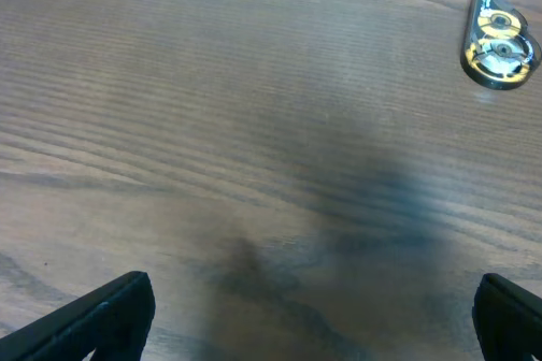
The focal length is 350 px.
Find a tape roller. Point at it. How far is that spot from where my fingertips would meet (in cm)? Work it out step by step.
Where the fingertips would meet: at (307, 291), depth ~ 9.5 cm
Tape roller: at (500, 51), depth ~ 22.5 cm
Forward = object depth - fingertip depth = 22.5 - 9.5 = 13.0 cm
Right of the fingertips ~ 12.4 cm
Down from the fingertips ~ -11.0 cm
Straight-line distance = sqrt(forward**2 + right**2 + down**2) = sqrt(13.0**2 + 12.4**2 + (-11.0)**2) = 21.1 cm
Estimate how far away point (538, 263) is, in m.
0.175
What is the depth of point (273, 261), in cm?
17.6
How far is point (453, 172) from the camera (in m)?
0.198
